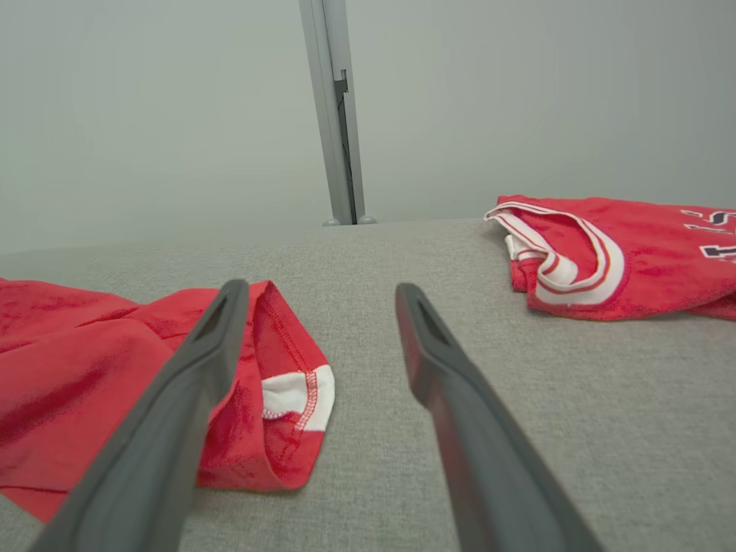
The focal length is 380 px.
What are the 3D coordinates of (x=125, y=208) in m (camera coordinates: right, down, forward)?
(-0.523, -0.147, 0.745)

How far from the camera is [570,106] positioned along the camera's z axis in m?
0.59

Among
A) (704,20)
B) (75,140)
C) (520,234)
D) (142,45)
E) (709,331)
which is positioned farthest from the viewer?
(75,140)

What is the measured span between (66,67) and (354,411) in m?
0.80

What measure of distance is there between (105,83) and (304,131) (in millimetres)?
374

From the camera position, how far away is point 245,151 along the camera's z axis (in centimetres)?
66.2

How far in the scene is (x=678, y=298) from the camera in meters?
0.24

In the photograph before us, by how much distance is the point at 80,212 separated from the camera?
0.76 meters

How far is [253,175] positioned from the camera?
686mm

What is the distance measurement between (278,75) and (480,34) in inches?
12.19

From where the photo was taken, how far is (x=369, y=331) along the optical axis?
0.26 metres

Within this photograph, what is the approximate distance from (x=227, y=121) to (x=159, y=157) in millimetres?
167

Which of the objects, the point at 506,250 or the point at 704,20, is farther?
the point at 704,20

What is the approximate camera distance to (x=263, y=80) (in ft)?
1.95

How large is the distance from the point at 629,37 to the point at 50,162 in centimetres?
104.0

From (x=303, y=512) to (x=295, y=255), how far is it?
241 millimetres

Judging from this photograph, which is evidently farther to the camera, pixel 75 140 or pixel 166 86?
pixel 75 140

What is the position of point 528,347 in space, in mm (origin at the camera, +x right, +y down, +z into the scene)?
(96, 43, 238)

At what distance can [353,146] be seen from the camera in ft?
2.14

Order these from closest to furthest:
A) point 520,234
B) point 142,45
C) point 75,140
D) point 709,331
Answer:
1. point 709,331
2. point 520,234
3. point 142,45
4. point 75,140

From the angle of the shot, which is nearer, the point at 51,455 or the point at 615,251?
the point at 51,455

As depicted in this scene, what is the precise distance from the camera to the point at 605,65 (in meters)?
0.56

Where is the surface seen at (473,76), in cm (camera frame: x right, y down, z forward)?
(15.7, -30.2, 57.6)
